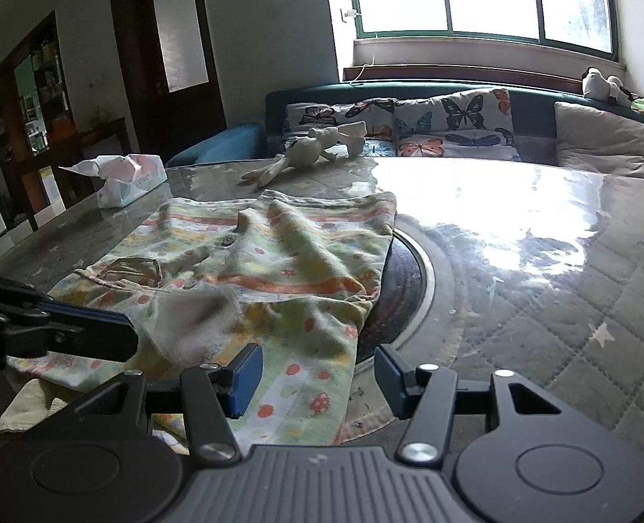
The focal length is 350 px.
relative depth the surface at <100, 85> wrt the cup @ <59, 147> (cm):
Not in view
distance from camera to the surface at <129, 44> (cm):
199.7
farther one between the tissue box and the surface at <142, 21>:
surface at <142, 21>
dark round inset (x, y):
<404, 290>
